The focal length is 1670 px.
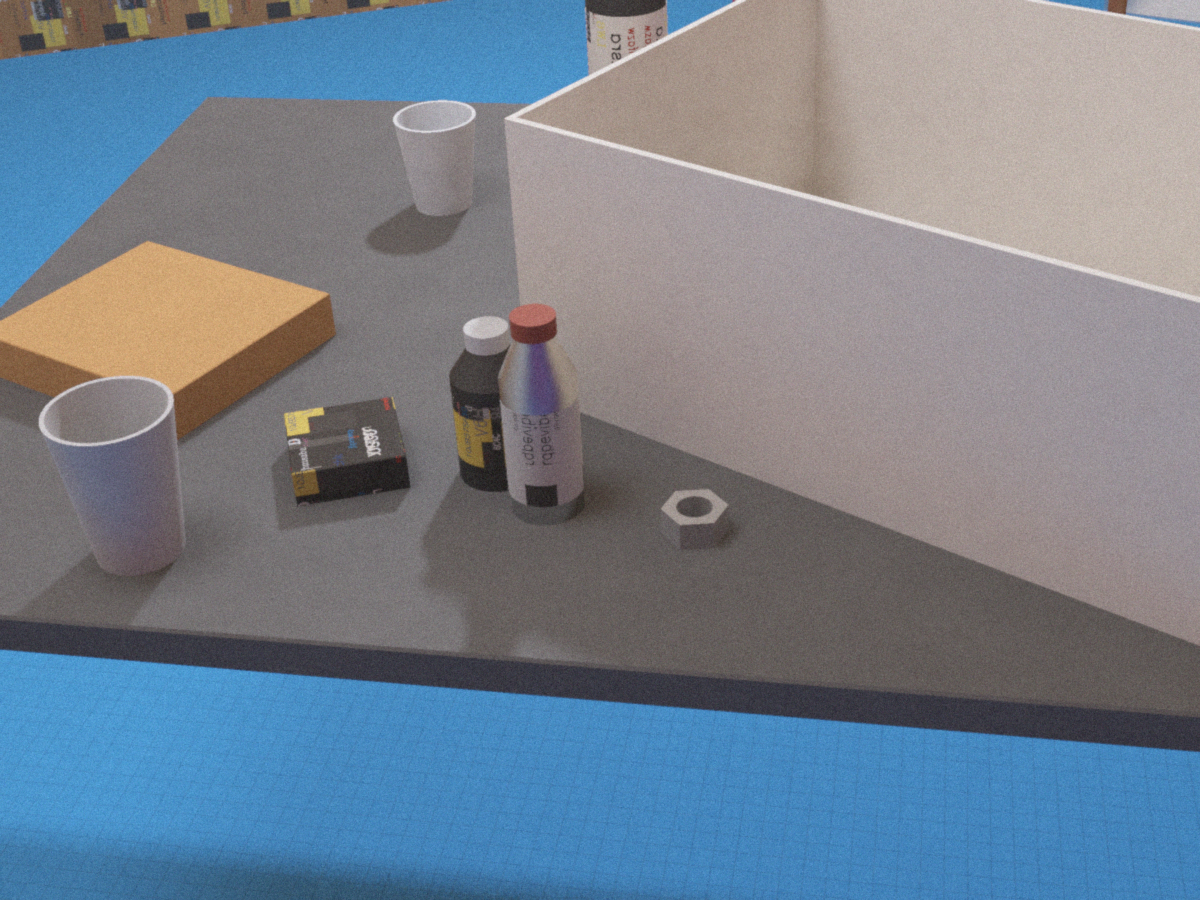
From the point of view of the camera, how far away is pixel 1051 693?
958mm

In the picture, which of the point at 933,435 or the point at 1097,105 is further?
the point at 1097,105

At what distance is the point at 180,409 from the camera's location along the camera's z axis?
1.226 m

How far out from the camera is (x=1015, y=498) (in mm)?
1021

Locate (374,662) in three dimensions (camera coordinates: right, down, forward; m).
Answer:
(-0.139, 0.131, 1.030)

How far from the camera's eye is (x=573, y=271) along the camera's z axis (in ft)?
3.847

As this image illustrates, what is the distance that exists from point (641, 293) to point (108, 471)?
37.0cm

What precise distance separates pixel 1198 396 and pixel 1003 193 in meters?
0.510

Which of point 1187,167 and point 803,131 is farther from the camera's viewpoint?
point 803,131

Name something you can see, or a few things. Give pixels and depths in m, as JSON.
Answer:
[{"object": "bottle", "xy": [541, 421], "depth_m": 1.075}, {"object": "box", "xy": [166, 330], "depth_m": 1.296}]

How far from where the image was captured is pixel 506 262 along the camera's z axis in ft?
4.754

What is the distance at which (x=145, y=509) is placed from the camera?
1067mm

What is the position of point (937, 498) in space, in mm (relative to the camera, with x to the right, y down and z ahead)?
(214, 31, 1060)

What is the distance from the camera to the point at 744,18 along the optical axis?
1333 mm

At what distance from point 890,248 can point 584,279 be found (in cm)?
25.5

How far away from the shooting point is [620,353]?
1182mm

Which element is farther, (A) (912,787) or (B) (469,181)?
(A) (912,787)

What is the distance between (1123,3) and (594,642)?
1.861 metres
